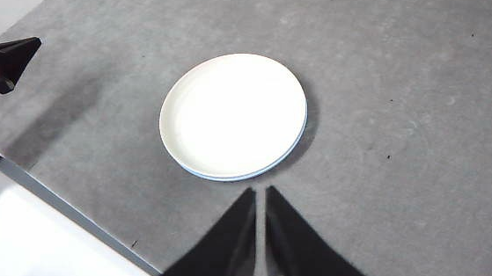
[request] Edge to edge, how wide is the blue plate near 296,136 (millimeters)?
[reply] 209 millimeters.
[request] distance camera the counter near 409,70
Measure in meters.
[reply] 0.556 meters.
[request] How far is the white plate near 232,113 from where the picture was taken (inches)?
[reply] 22.0 inches.
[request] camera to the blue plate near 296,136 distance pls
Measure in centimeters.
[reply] 51.2 centimeters.
